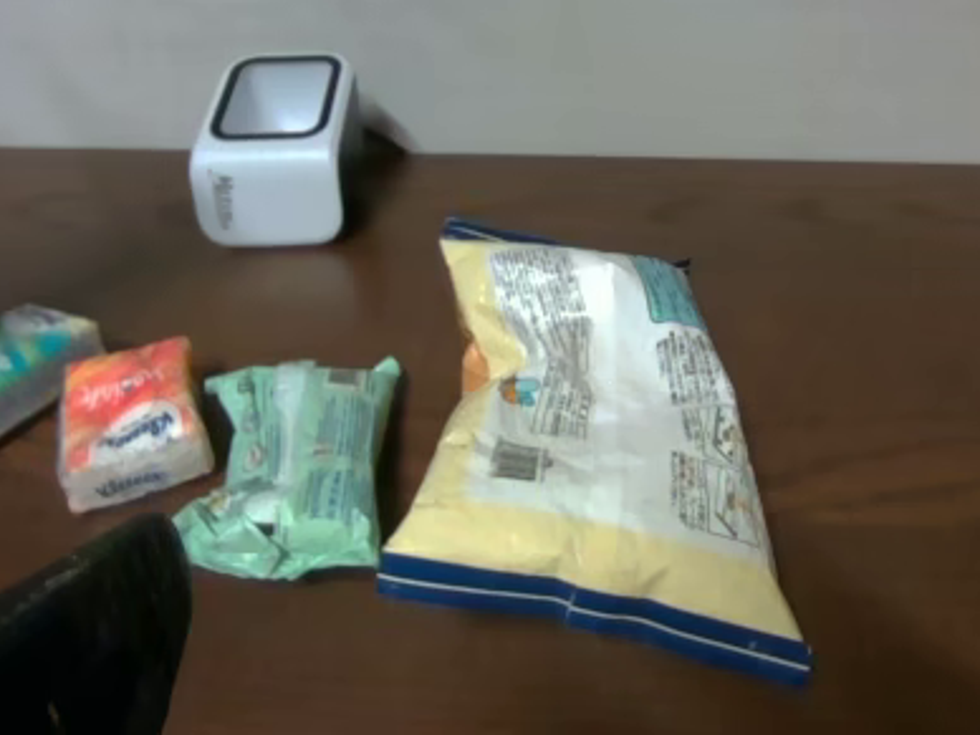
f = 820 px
Q1. Across the image, toward the bag at column 587, row 519, which way does the teal packet at column 284, row 524 need to go? Left or right?
A1. Right

Q2. Would advancing the gripper 8 cm along its pointing direction carry the fingertips beyond the point level with the teal packet at column 284, row 524? Yes or no?
A2. No

Q3. Would moving the gripper ahead by 26 cm carry its fingertips past the bag at column 587, row 519? Yes or no?
A3. Yes

